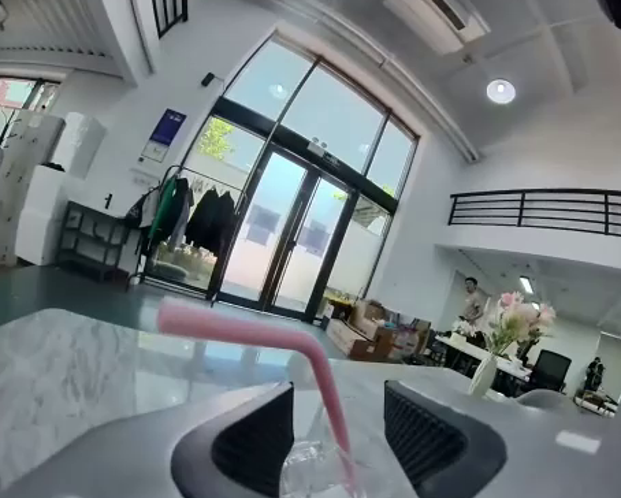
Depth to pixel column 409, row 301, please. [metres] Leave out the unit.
3.83
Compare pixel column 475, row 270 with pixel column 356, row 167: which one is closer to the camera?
pixel column 356, row 167
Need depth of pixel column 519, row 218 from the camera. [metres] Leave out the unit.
2.58
